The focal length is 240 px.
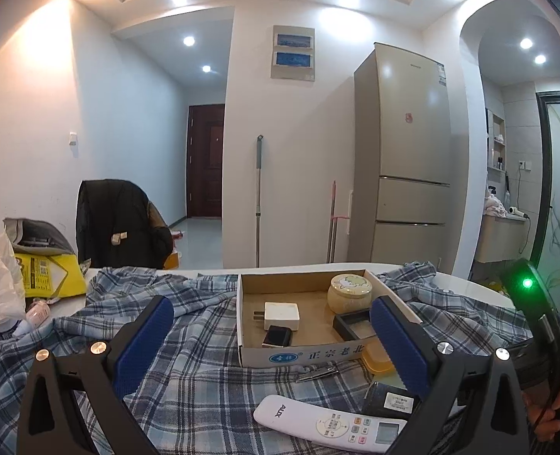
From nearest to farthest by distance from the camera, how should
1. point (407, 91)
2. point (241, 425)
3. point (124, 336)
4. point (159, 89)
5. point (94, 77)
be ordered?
point (124, 336) < point (241, 425) < point (407, 91) < point (94, 77) < point (159, 89)

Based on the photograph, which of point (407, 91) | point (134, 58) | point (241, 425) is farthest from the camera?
point (134, 58)

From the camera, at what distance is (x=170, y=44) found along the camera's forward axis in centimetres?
193.3

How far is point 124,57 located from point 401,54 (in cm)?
258.6

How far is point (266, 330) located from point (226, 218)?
56.83 inches

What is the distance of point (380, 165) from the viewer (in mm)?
1167

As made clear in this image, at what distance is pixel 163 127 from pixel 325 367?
12.049 feet

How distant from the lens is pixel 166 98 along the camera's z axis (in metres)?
2.900

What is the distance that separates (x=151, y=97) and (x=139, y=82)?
15.97 inches

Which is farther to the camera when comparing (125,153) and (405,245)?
(125,153)

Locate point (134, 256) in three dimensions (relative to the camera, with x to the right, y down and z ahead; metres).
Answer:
(-0.852, 0.168, 1.198)

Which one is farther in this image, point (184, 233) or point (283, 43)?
point (184, 233)

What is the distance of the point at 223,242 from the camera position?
1728mm

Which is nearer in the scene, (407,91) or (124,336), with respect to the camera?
(124,336)

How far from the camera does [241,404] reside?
7.34 inches

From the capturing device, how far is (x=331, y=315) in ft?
1.151

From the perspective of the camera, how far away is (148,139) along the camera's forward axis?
2601 millimetres

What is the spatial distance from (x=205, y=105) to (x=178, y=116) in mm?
668

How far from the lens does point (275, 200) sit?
167.7 centimetres

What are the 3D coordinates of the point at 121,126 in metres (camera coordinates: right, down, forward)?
(-1.683, -1.082, 1.948)

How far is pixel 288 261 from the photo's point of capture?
1763mm

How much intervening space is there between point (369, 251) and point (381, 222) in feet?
0.653

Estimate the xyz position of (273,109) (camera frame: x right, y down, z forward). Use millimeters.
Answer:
(-45, -838, 1544)
